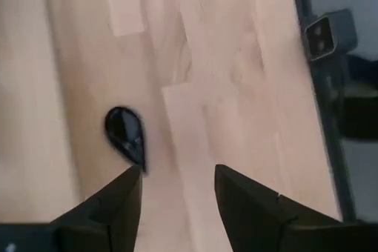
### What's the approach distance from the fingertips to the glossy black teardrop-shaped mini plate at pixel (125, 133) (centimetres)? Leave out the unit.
19.7

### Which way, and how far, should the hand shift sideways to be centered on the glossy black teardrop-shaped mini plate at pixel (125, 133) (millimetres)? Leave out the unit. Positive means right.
-53

